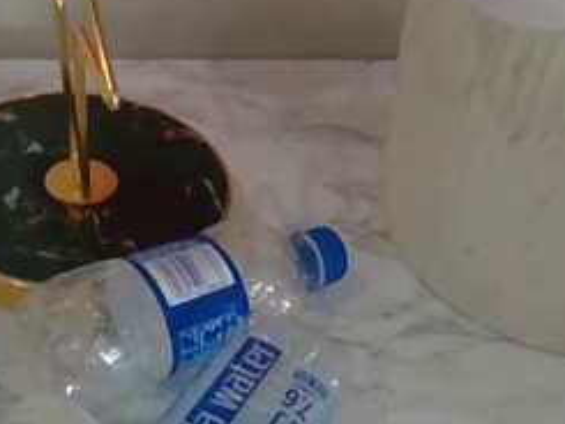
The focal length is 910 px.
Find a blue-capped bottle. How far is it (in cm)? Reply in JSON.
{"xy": [109, 328], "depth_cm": 37.6}
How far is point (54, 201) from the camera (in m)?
0.45
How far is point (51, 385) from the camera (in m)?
0.40
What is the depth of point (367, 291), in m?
0.49
